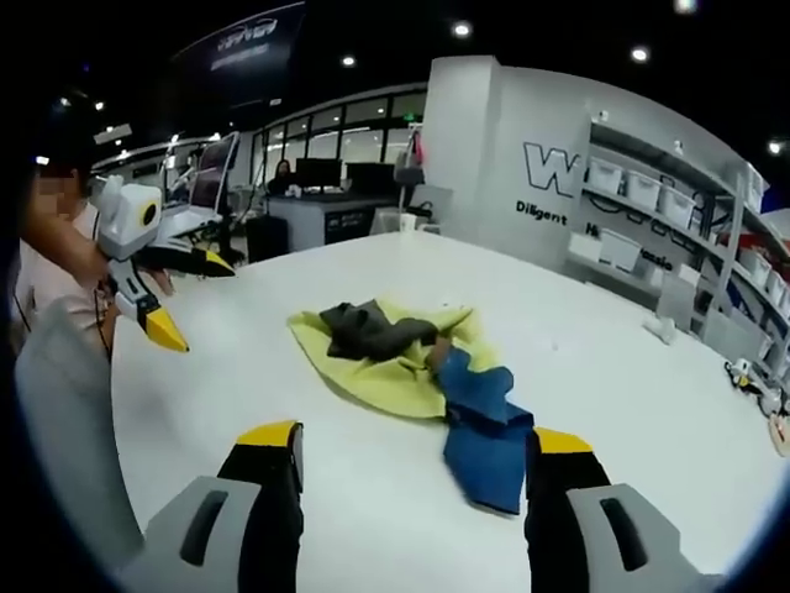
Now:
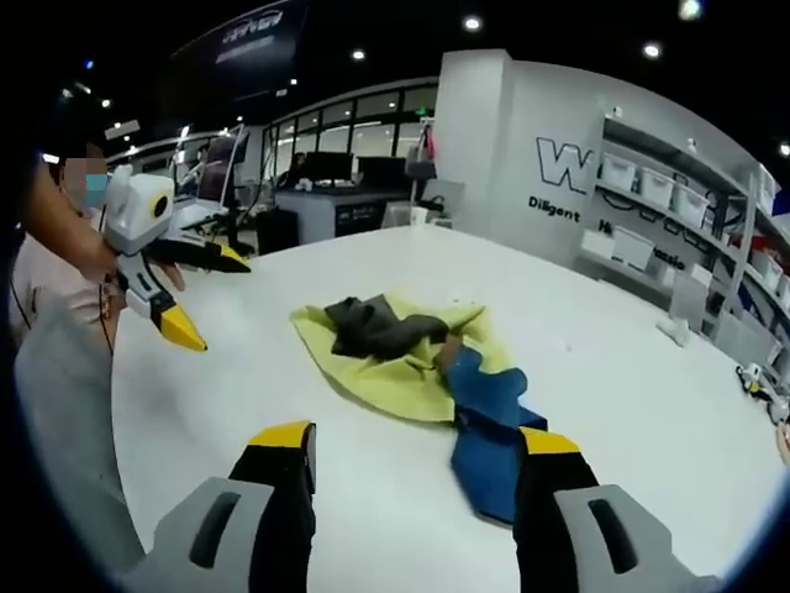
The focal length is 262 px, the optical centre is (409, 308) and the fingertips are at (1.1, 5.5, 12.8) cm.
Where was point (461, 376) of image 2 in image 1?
[451, 375]
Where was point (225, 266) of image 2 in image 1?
[213, 271]
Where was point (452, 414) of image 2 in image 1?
[443, 410]
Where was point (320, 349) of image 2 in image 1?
[317, 352]
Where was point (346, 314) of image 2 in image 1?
[340, 319]
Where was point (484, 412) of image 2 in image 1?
[474, 407]
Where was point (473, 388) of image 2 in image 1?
[462, 386]
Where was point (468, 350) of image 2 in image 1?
[457, 350]
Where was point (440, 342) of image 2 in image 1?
[430, 344]
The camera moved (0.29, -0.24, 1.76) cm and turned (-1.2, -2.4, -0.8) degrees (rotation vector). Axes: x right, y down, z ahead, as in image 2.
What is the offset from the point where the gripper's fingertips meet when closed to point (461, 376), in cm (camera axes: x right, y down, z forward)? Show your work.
Same point in image 1: (451, 375)
Lens distortion: small
With the camera's turn undone = (451, 375) rotated by (1.2, 2.4, 0.8) degrees = (461, 370)
Disparity in y = 370 − 376 = -6 px, too small to triangulate
Estimated depth ≈ 25.3 cm
Right of the camera ≈ 5.2 cm
Down from the camera ≈ 6.8 cm
From the fingertips = (right, down, depth) − fingertips = (5.2, 6.8, 25.3) − (1.1, 5.5, 12.8) = (4.1, 1.3, 12.5) cm
Between the fingers? no
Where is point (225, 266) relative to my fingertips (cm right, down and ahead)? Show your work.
Same point in image 1: (213, 271)
Lens distortion: too large to triangulate
Estimated depth ≈ 23.8 cm
Right of the camera ≈ -20.7 cm
Down from the camera ≈ -4.8 cm
From the fingertips = (right, down, depth) − fingertips = (-20.7, -4.8, 23.8) − (1.1, 5.5, 12.8) = (-21.8, -10.3, 11.0) cm
Between the fingers? no
